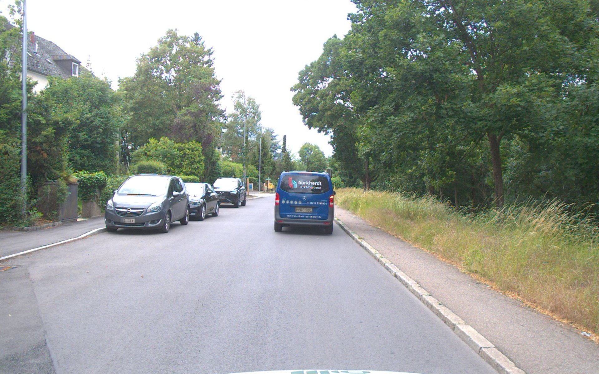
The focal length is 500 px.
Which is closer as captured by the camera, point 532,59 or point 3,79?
point 3,79

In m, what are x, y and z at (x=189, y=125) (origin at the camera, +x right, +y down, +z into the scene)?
(-11.29, -5.46, 49.45)

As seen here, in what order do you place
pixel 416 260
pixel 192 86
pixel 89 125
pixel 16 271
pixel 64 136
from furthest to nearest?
pixel 192 86, pixel 89 125, pixel 64 136, pixel 416 260, pixel 16 271

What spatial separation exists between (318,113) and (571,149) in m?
41.6

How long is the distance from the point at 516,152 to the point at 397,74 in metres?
10.5

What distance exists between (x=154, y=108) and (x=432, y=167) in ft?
103

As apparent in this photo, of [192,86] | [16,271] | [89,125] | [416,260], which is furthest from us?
[192,86]

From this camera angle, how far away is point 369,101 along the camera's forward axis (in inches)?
636

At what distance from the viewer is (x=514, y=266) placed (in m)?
7.66

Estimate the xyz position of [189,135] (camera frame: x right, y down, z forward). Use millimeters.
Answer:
(-9933, -4016, 43564)

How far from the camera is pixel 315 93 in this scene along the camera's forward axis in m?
55.9

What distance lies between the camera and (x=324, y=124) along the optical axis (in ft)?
174

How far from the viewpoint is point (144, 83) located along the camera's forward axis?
151ft

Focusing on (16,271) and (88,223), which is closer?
(16,271)

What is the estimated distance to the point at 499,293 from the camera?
7143mm

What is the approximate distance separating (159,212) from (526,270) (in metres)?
9.86

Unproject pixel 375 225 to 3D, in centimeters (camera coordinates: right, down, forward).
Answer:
(266, 149, 1888)

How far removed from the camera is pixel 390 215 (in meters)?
18.4

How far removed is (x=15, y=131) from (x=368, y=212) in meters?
13.4

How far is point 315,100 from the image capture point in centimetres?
5593

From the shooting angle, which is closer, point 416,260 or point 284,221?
point 416,260

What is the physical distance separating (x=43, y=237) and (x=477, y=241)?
10109mm

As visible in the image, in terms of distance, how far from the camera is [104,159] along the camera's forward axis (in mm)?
25097
